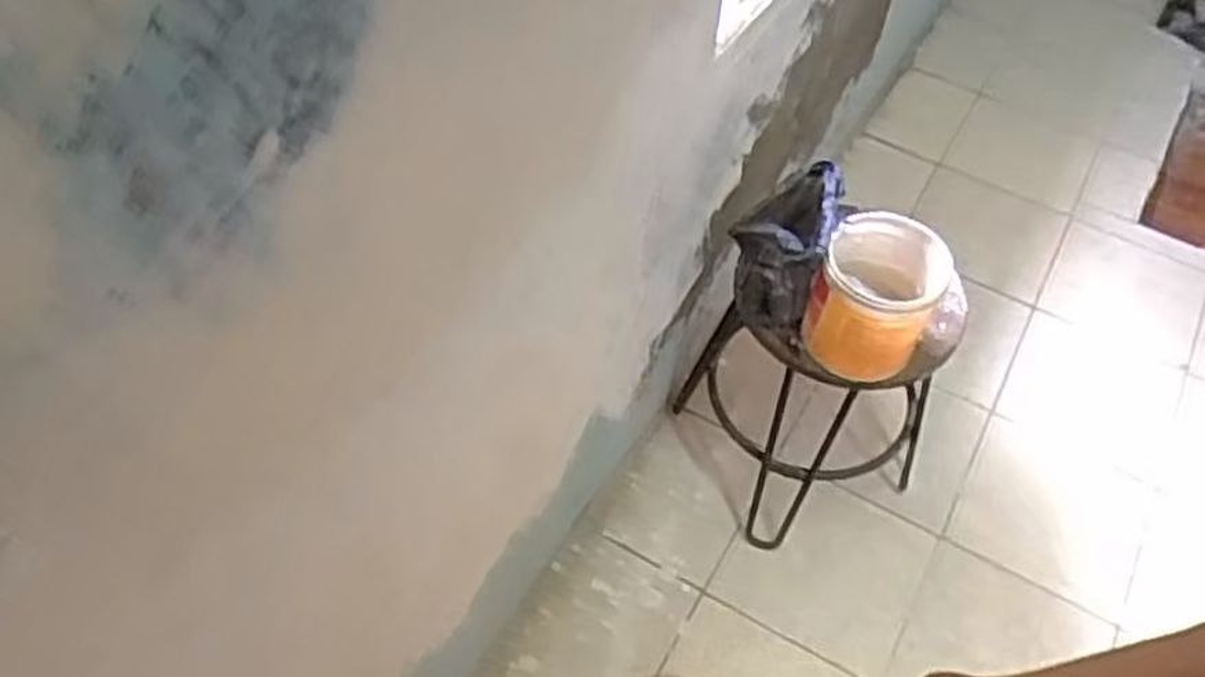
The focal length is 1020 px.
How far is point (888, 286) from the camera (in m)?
1.243
